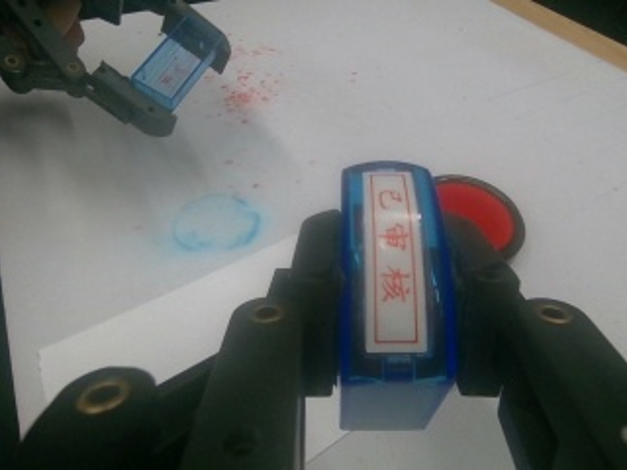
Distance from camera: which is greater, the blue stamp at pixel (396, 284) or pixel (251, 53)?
pixel (251, 53)

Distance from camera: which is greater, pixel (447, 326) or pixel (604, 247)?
pixel (604, 247)

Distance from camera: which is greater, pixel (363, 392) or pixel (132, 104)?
pixel (132, 104)

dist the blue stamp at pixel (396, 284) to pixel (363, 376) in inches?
about 0.7 inches

